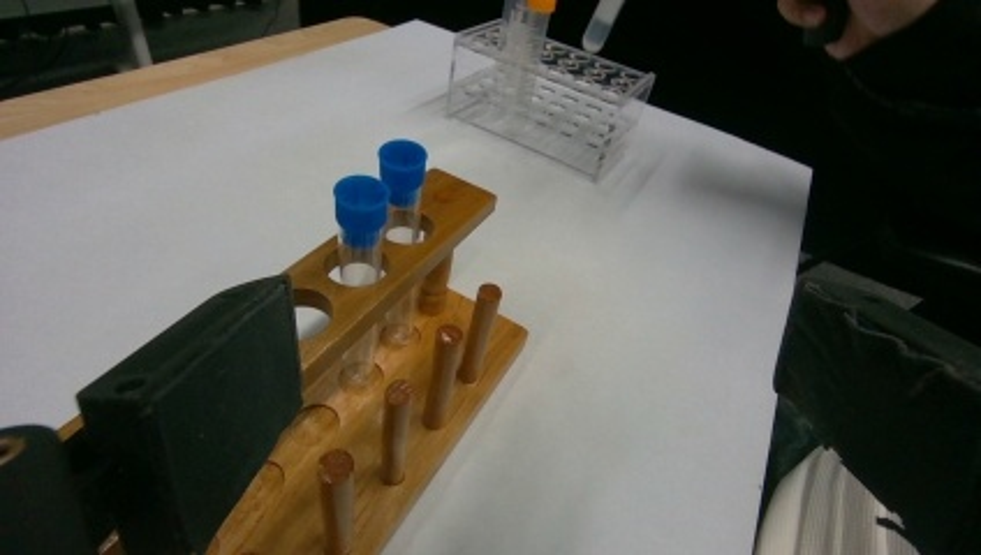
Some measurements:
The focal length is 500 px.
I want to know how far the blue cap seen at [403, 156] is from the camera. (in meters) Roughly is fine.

That's 0.17 meters.

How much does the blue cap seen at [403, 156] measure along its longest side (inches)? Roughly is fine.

Roughly 1 inch.

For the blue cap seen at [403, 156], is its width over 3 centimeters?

No.

